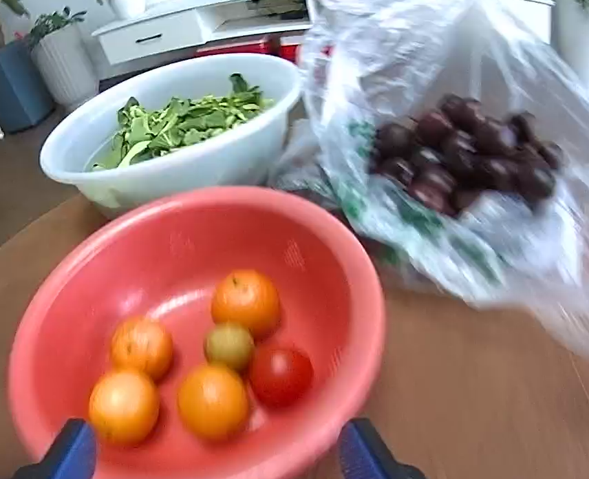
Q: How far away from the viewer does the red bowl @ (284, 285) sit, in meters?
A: Somewhere near 0.255 m.
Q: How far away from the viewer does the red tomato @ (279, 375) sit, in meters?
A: Somewhere near 0.197 m.
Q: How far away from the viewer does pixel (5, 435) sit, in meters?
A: Somewhere near 0.204 m.
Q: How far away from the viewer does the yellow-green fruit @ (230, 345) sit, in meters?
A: Somewhere near 0.211 m.
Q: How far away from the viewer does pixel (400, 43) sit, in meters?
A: Somewhere near 0.260 m.
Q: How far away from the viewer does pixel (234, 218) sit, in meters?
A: Somewhere near 0.261 m.
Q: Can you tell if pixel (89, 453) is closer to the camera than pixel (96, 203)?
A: yes
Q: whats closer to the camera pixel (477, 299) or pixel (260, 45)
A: Going with pixel (477, 299).
